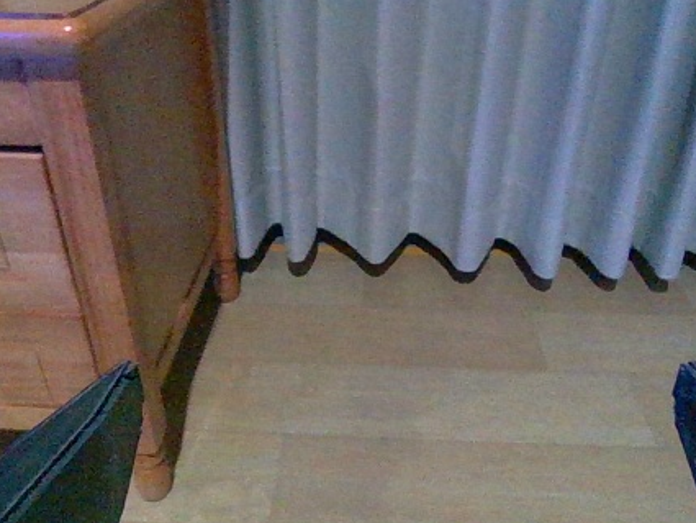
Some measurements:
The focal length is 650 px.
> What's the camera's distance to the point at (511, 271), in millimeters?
Its depth is about 1048 millimeters.
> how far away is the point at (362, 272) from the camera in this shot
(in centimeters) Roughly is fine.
About 104 centimeters from the camera.
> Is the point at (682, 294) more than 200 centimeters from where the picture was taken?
Nope
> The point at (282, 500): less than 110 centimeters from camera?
Yep
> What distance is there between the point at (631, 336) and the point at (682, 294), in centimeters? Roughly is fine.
Roughly 15 centimeters in a straight line.
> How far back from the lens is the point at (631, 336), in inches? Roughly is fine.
36 inches from the camera.
